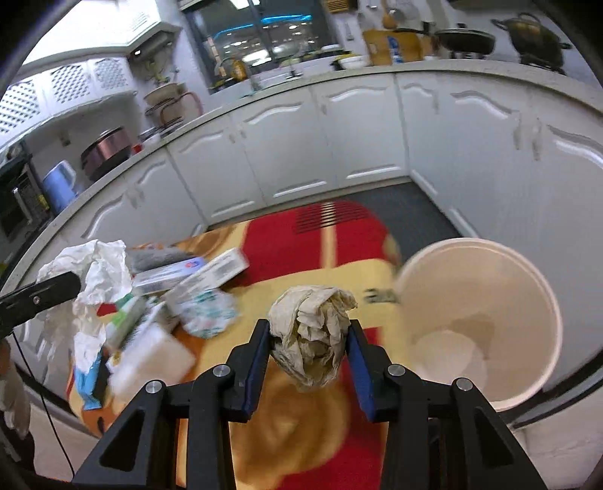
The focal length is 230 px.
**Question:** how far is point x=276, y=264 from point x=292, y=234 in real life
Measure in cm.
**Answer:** about 5.8 cm

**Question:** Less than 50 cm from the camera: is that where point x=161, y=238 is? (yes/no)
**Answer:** no

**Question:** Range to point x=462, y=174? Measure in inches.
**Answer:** about 26.9 in

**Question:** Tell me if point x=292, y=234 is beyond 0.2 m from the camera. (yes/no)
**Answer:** yes

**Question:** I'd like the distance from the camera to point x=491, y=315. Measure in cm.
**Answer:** about 33.7 cm

